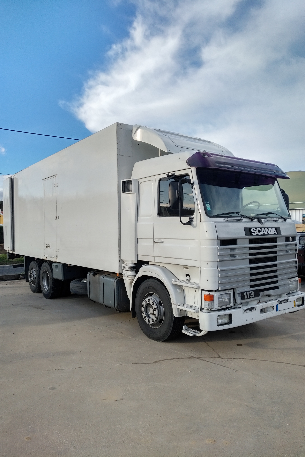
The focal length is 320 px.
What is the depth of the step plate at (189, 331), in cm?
473.2
